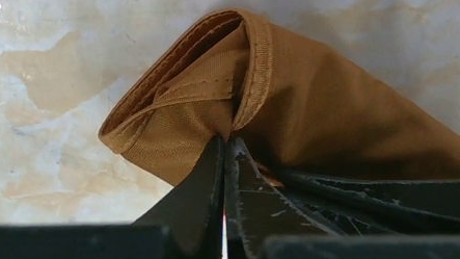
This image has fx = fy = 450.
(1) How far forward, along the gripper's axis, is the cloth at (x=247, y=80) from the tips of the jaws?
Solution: 1.3 cm
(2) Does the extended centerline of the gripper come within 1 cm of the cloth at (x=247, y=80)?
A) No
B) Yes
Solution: A) No
